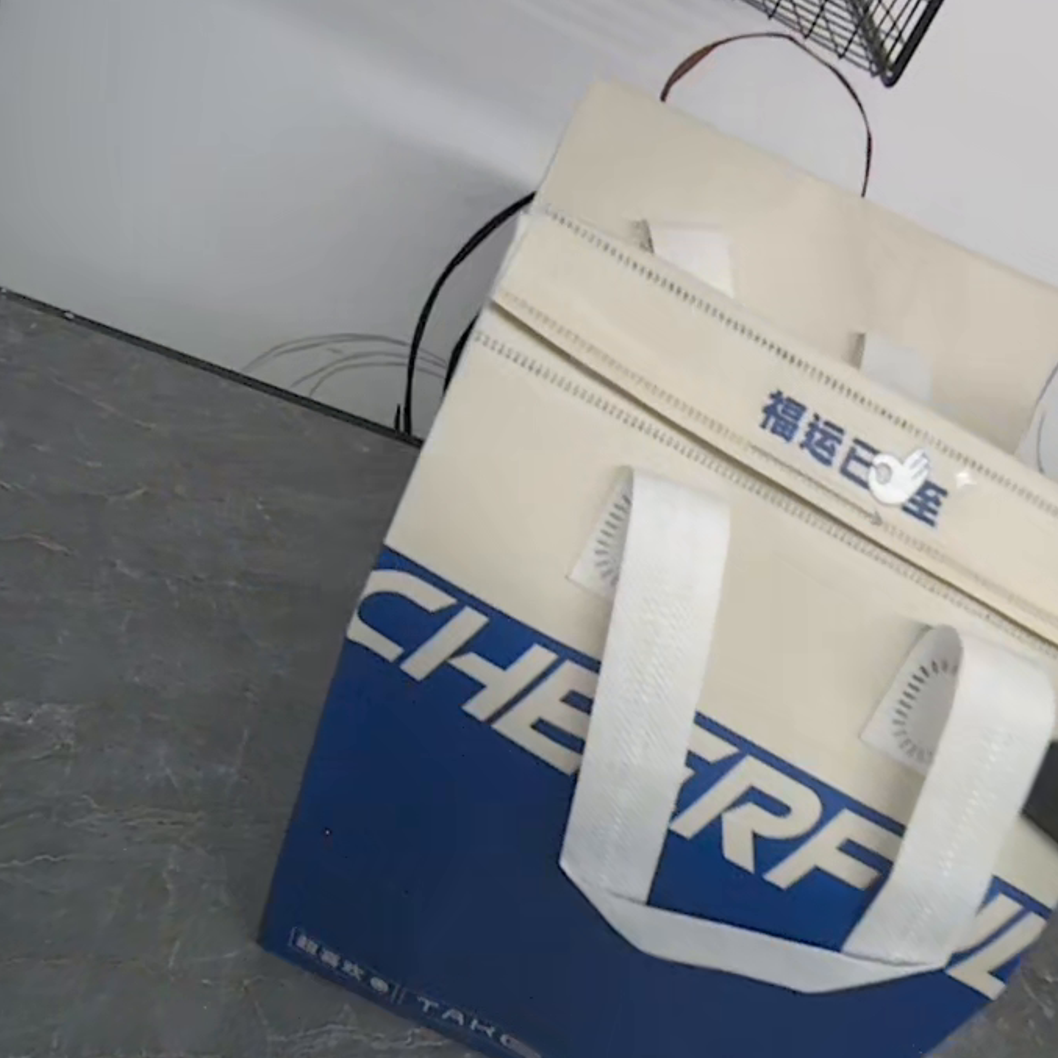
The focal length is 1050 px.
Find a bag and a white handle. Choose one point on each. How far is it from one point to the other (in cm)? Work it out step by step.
Bag: at (738, 629), depth ≈ 25.1 cm
White handle: at (675, 544), depth ≈ 24.7 cm
Difference across the image ≈ 2.4 cm
Depth difference = 25.1 − 24.7 = 0.4 cm
Straight-line distance = √(difference across the image² + depth difference²) = √(2.4² + 0.4²) = 2.4 cm
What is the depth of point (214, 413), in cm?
54.7
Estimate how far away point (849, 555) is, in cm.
24.8
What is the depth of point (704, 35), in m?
0.522
